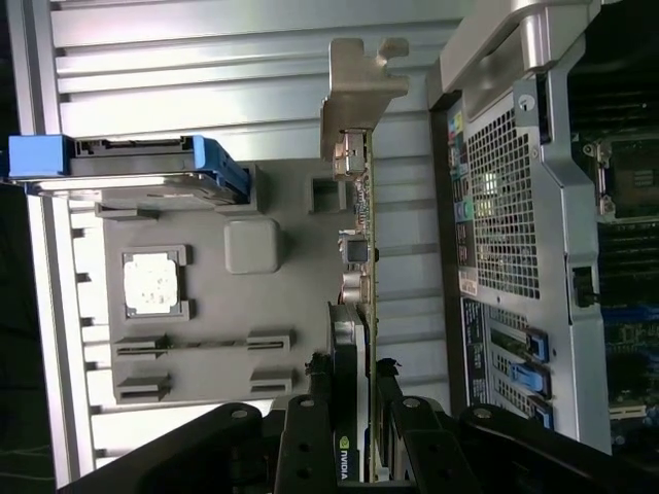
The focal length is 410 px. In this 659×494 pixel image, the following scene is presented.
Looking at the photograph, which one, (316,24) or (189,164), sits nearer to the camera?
(189,164)

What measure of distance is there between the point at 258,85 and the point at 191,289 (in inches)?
7.46

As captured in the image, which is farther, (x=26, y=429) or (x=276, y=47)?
(x=26, y=429)

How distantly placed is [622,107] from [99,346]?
504 millimetres

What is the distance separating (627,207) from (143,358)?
1.407 ft

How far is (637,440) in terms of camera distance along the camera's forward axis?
34.5 cm

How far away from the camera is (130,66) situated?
14.08 inches

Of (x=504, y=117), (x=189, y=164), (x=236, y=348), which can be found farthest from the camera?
(x=236, y=348)

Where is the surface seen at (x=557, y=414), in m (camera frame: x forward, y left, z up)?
(0.213, -0.122, -0.086)

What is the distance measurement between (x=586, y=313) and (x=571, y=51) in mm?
135

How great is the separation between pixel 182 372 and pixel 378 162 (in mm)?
253

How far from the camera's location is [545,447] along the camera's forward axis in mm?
87

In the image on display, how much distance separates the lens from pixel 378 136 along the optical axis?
360 millimetres

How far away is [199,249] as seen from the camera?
0.353 meters

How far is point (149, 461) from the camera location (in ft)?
0.263

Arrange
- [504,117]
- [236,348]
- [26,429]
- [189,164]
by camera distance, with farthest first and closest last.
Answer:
1. [26,429]
2. [236,348]
3. [504,117]
4. [189,164]

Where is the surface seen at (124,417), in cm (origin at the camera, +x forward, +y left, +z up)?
(36.4, 18.5, -15.0)

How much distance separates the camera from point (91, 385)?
363 mm

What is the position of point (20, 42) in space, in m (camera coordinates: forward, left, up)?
(0.358, 0.275, 0.187)

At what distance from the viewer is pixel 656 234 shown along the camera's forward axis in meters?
0.347

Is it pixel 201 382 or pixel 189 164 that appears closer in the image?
pixel 189 164

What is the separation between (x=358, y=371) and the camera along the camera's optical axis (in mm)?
139

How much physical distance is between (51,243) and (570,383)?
40.7 centimetres
